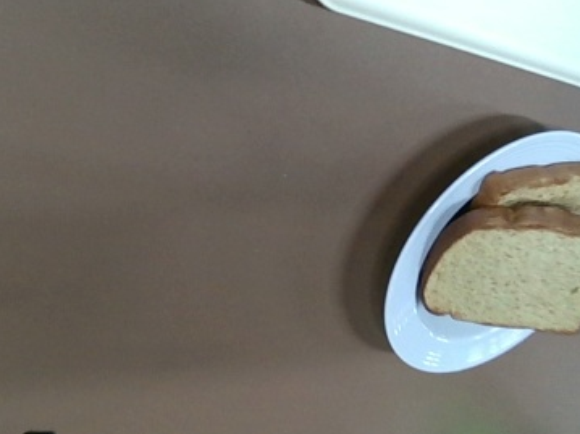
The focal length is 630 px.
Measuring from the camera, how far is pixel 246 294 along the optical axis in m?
0.42

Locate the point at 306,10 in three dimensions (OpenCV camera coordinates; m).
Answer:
(0.009, -0.111, 0.340)

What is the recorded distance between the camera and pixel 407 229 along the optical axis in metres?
0.47

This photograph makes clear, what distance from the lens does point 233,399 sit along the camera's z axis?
471 mm

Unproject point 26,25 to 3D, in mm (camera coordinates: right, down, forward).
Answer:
(-119, -87, 282)

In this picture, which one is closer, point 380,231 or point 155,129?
point 155,129

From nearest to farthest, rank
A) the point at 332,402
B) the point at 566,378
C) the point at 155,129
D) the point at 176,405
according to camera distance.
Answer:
1. the point at 155,129
2. the point at 176,405
3. the point at 332,402
4. the point at 566,378

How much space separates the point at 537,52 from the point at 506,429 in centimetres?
45.6

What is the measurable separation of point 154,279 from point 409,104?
19.6 cm

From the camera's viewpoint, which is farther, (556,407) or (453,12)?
(556,407)

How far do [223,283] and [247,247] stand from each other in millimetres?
29

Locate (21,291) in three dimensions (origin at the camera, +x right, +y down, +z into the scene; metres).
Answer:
(-0.150, 0.042, 0.347)

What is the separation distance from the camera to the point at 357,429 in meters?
0.57

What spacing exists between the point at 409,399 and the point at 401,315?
0.16 m

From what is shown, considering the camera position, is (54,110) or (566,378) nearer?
(54,110)

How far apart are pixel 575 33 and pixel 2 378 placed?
0.44m

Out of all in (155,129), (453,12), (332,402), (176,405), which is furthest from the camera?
(332,402)

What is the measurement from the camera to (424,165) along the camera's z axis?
0.44 m

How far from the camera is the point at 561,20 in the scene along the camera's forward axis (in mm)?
424

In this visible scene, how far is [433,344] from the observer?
50.2cm

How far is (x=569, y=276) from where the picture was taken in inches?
17.44

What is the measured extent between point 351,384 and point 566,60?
303 mm

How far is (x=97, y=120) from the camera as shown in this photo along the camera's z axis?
1.045 feet
